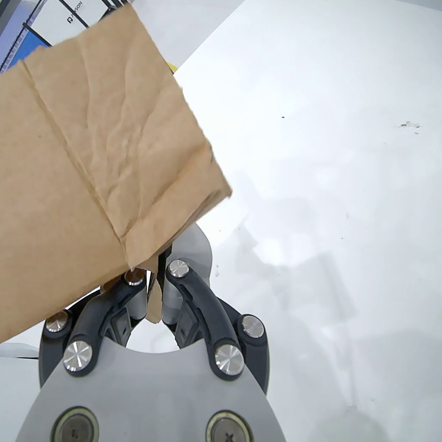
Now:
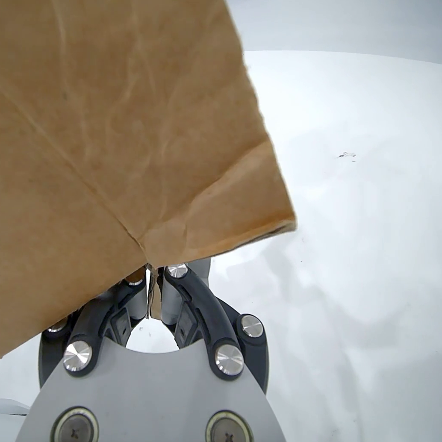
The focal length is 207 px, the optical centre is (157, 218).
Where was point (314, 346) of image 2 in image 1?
[343, 326]
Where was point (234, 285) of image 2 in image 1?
[260, 256]
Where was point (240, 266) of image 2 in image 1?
[269, 237]
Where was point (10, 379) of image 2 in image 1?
hidden
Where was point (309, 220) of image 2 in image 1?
[356, 195]
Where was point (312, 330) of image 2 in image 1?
[343, 310]
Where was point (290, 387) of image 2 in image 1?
[312, 361]
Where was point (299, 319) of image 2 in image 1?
[330, 297]
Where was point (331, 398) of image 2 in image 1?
[354, 377]
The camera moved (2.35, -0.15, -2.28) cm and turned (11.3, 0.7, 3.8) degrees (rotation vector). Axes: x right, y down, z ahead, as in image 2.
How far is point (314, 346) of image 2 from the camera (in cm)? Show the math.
Same point in image 1: (343, 326)
Lens distortion: too large to triangulate
Depth by eye ≈ 15.2 cm
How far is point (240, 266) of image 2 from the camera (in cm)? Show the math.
Same point in image 1: (269, 237)
Lens distortion: too large to triangulate
Depth by eye ≈ 22.1 cm
